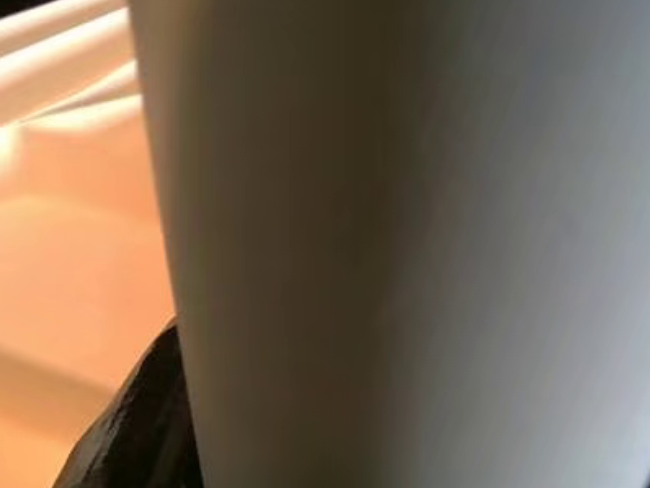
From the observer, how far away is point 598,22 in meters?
0.04

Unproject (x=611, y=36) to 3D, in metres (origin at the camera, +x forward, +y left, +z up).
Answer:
(0.043, -0.019, 0.013)

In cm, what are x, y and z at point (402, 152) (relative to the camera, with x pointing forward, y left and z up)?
(4.7, -0.5, 0.6)

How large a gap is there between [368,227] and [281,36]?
15 millimetres

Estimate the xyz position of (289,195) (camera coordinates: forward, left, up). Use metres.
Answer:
(0.051, 0.003, 0.004)

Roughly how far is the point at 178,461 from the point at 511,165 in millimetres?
39

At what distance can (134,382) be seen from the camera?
0.224ft

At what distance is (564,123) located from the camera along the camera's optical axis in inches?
1.78

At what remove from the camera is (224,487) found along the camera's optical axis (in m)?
0.06

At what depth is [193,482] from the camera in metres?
0.06

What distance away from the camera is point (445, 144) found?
0.05 m

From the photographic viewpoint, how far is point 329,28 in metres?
0.04

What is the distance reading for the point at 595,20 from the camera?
4.3cm

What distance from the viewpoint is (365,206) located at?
0.161ft

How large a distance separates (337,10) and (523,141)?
15 millimetres

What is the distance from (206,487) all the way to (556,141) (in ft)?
0.14
